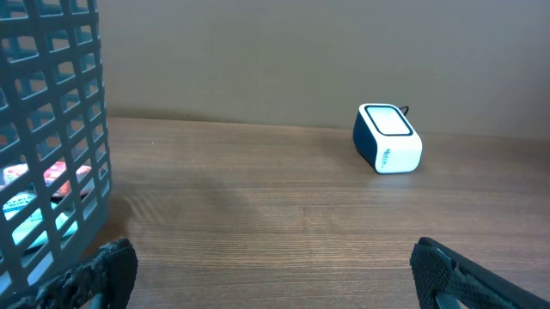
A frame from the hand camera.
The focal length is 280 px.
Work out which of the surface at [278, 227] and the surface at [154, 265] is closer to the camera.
the surface at [154, 265]
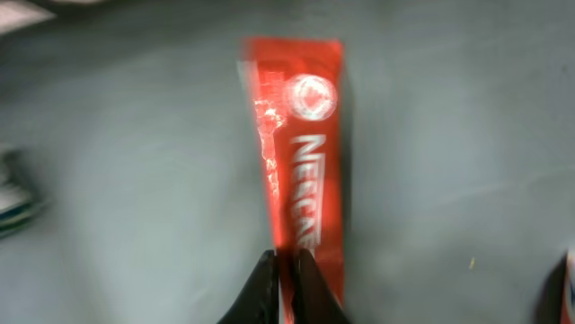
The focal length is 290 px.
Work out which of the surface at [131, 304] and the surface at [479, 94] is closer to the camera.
the surface at [479, 94]
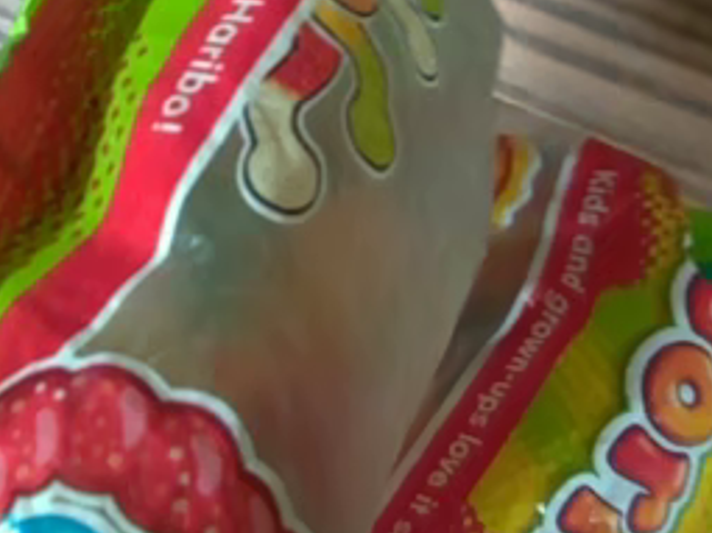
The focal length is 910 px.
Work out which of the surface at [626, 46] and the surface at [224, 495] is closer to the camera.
the surface at [224, 495]
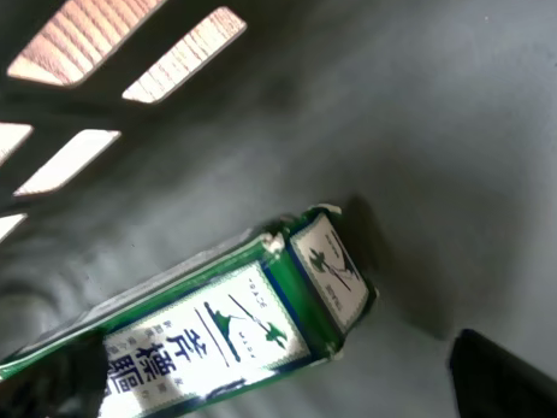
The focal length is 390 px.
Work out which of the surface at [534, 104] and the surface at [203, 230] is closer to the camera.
the surface at [534, 104]
